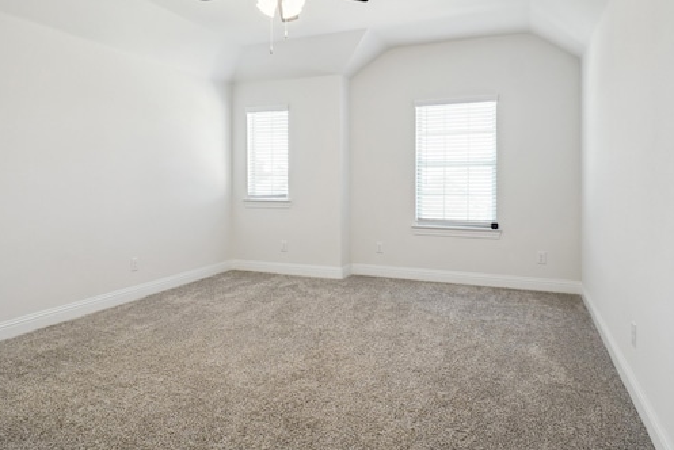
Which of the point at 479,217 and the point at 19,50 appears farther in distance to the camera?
the point at 479,217

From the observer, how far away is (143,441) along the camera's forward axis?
2.04 meters

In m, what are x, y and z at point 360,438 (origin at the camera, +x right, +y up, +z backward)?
(0.10, -0.96, -2.10)

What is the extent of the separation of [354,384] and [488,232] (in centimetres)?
297

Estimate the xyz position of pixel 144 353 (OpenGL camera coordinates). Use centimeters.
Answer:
(-133, -88, -309)

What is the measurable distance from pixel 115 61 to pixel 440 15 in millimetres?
3111

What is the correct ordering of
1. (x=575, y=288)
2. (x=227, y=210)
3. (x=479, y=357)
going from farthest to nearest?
(x=227, y=210), (x=575, y=288), (x=479, y=357)

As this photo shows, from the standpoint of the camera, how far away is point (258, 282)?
17.2 ft

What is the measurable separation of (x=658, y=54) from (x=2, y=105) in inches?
161

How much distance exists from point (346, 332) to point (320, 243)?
2.07 metres

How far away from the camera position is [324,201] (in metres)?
5.48

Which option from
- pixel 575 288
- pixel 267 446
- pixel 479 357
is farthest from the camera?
pixel 575 288

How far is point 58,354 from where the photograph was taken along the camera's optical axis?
3.05 metres

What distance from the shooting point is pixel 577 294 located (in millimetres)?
4766

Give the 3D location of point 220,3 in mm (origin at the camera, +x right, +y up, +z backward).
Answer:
(-1041, 1977, -3901)

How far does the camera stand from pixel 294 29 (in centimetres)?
464

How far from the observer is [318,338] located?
3.45 meters

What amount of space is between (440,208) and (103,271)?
11.8ft

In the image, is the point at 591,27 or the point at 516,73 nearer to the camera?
the point at 591,27

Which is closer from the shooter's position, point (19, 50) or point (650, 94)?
point (650, 94)

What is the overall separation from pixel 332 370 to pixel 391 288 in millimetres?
2248

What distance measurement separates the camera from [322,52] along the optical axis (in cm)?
501

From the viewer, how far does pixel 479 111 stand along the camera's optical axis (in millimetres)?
5021
